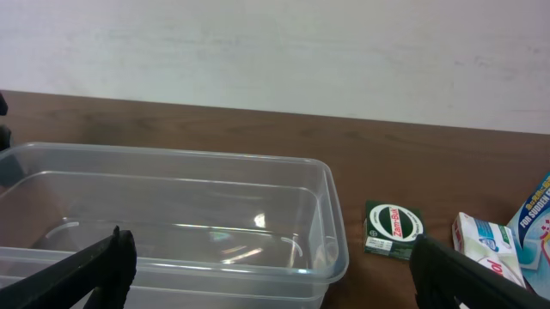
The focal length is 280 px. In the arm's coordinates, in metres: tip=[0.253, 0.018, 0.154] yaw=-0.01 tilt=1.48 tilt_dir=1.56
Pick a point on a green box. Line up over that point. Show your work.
Green box: at (394, 231)
Going straight down, the gripper lands: below the image
Gap right in the image ~ 0.128 m
Gap up in the image ~ 0.149 m
Image right, in the arm's axes = (cos(yaw), sin(yaw)) = (cos(-0.01), sin(-0.01)) = (1.000, -0.010)
Image up, in the arm's axes = (-sin(yaw), cos(yaw)) = (0.010, 1.000)
Move = gap right * image right + gap up * image up = 0.128 * (1.000, -0.010) + 0.149 * (0.010, 1.000) = (0.129, 0.148) m
New position = tip + move = (0.253, 0.018) + (0.129, 0.148) = (0.382, 0.166) m
Distance to move = sqrt(0.129**2 + 0.148**2) = 0.196 m
Lined up before moving (within 0.02 m)? 0.196 >= 0.02, so no
